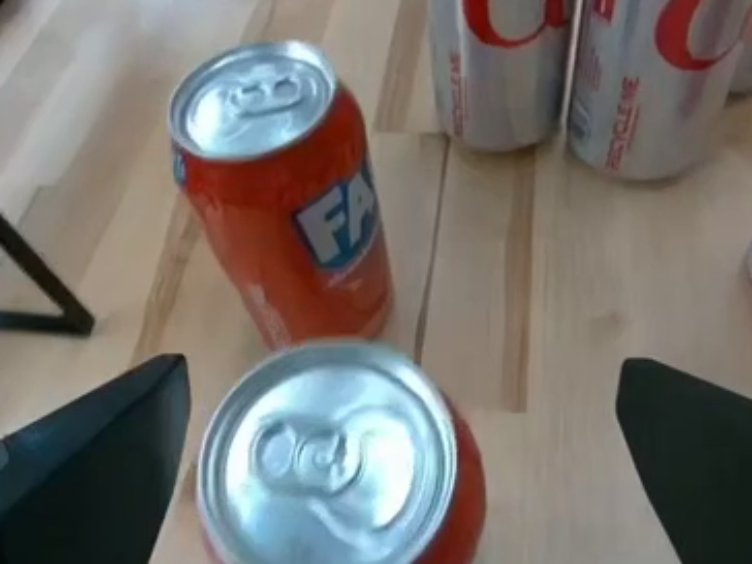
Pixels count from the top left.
(1) lateral/vertical alignment correction for the red fanta can
a) left: 0.01 metres, up: 0.03 metres
b) left: 0.01 metres, down: 0.03 metres
Solution: b)
(2) The red fanta can: still ahead of the fingertips after they advance 0.04 metres in the direction they face?
a) Yes
b) No
Solution: b)
